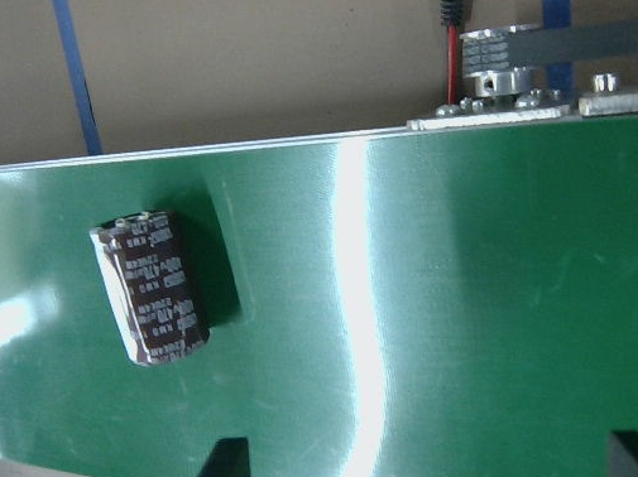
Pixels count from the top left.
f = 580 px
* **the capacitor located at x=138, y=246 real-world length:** 56 millimeters
